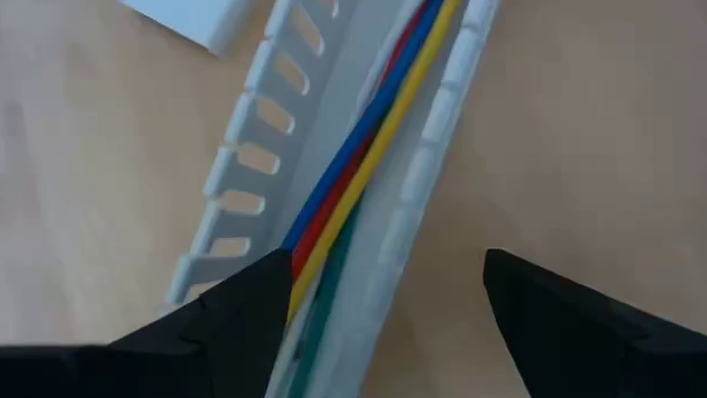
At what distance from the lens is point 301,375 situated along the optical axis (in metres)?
0.127

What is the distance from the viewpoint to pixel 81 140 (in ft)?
0.524

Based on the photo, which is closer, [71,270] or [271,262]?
[271,262]

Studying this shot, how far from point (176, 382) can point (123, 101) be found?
14.5 centimetres

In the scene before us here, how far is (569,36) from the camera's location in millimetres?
122

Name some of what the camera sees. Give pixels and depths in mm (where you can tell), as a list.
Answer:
- cables (369, 139)
- slotted tray (247, 174): 120 mm

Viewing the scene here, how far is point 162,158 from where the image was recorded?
5.91 inches

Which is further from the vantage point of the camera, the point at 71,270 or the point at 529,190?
the point at 71,270

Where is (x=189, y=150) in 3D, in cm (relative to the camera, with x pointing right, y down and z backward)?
(-6.4, -1.9, -14.8)

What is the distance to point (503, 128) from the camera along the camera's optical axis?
12.3 centimetres

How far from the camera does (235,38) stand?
0.149 metres

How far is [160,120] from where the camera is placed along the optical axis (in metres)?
0.152

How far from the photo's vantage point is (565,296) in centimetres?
7.3

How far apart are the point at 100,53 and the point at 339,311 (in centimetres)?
15.0

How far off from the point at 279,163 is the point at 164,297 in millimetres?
69

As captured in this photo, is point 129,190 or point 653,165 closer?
point 653,165

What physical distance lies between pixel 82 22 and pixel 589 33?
204 millimetres

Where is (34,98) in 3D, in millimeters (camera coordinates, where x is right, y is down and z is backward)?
(-142, -45, -168)
